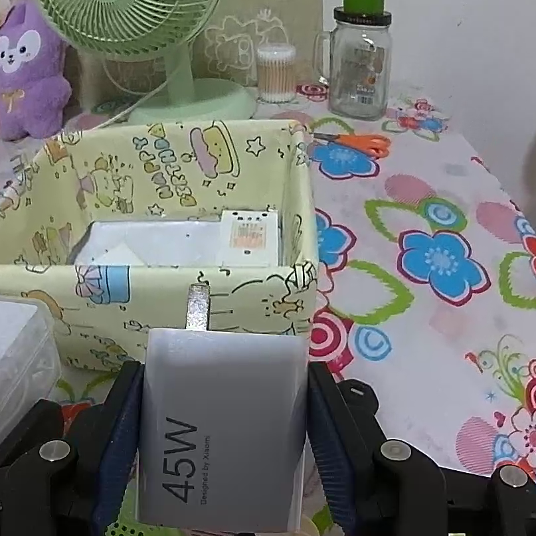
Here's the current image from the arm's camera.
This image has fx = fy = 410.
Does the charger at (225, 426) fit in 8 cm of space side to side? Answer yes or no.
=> yes
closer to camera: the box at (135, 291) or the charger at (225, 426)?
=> The charger is nearer.
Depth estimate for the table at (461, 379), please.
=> Close to 22.5 cm.
